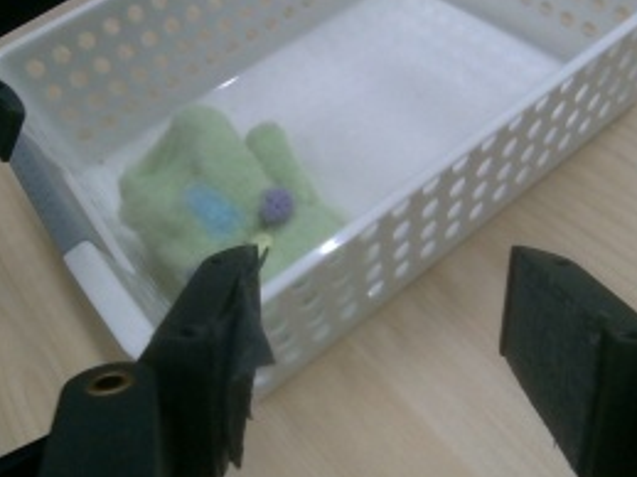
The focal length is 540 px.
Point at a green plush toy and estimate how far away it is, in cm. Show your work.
Position in the image: (217, 190)
Edges: (146, 246), (292, 150)
Span in the image = sqrt((292 - 146)**2 + (246 - 150)**2) = 175 px
True span ~ 8.1 cm
Distance from the camera = focal length * true span / span in the image = 540 * 8.1 / 175 = 25.0 cm
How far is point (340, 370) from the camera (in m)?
0.23
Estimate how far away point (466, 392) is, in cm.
22.2
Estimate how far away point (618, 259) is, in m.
0.24
